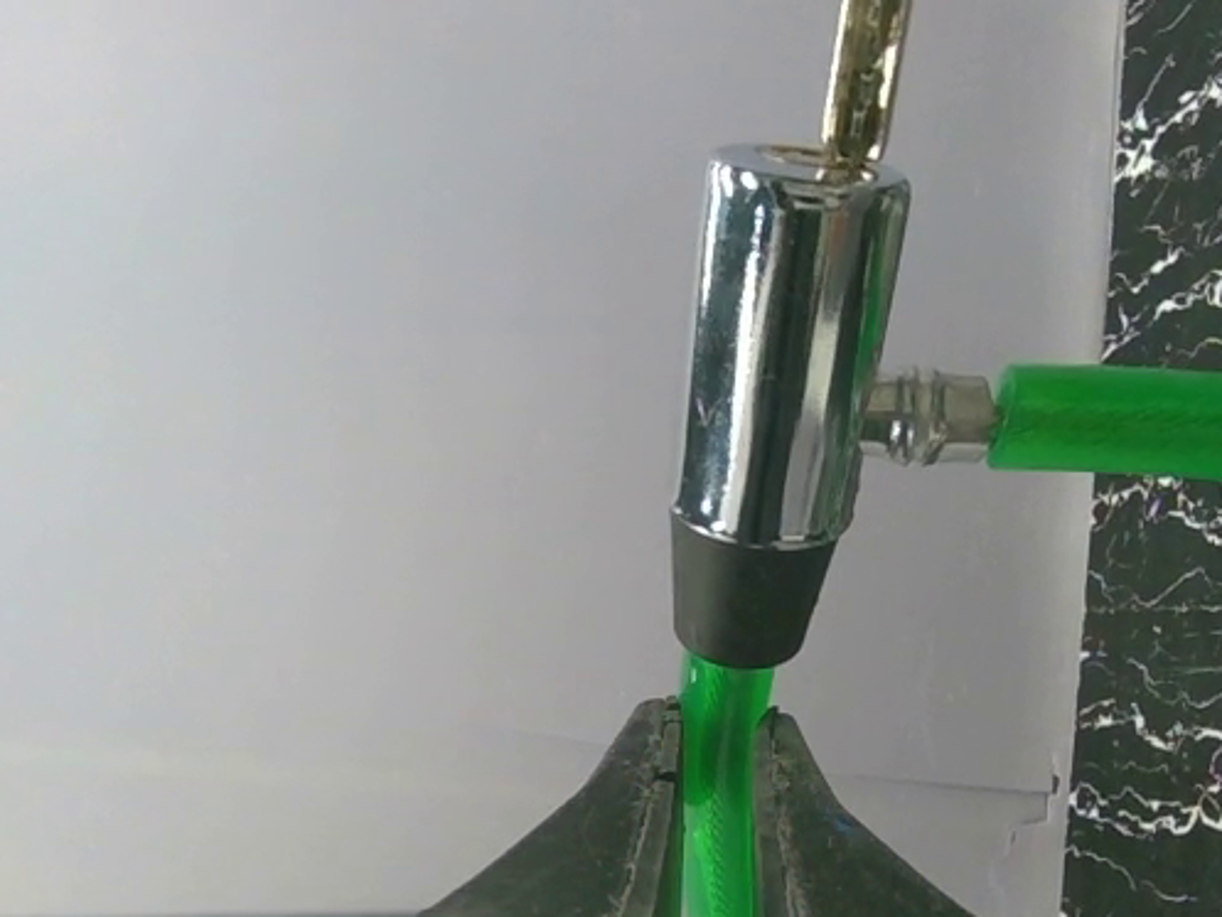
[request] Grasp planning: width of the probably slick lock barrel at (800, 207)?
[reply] roughly 1.8cm
